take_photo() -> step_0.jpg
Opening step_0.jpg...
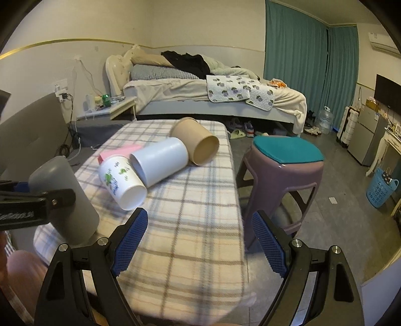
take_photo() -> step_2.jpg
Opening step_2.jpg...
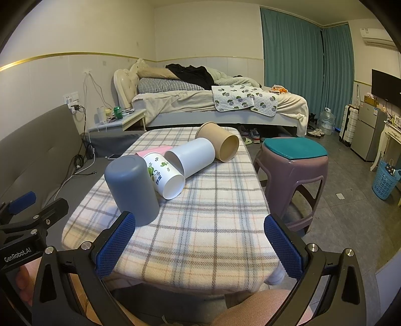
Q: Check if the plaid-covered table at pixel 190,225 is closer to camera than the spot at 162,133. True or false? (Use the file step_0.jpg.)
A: True.
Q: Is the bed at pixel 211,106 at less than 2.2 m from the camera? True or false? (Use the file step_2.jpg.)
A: True.
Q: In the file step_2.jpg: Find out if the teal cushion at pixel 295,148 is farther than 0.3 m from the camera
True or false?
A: True.
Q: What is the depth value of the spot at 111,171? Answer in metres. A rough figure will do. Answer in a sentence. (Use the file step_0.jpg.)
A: The spot at 111,171 sits about 0.22 m away.
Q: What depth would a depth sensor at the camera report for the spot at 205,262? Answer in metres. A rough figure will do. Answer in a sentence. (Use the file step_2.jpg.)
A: It's roughly 0.18 m from the lens.
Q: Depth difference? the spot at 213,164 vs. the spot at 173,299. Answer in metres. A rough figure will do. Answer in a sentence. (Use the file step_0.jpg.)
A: The spot at 213,164 is farther by 0.21 m.
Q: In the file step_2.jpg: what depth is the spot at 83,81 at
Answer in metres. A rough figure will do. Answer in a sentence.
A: I'd estimate 0.86 m.
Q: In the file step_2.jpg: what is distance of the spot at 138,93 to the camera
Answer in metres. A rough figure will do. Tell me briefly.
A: 1.61 m, roughly.
